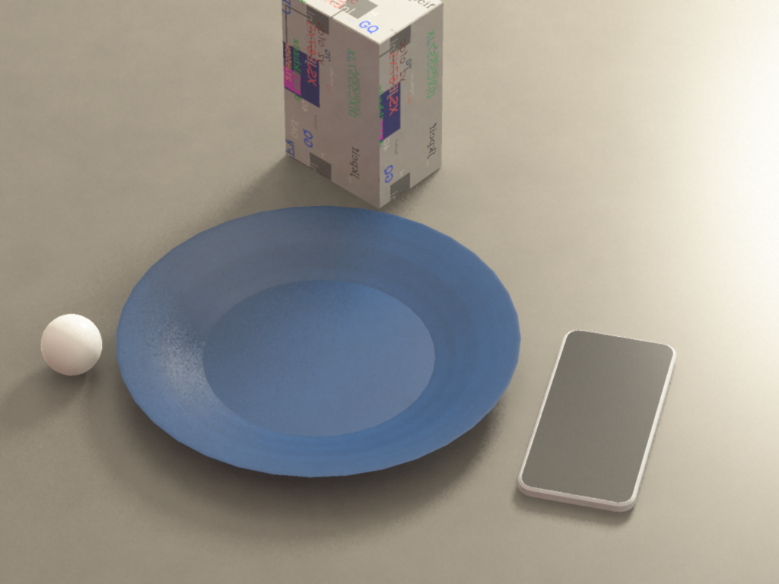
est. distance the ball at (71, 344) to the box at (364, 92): 0.27 m
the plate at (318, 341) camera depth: 2.28 m
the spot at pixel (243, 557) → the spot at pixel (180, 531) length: 0.05 m
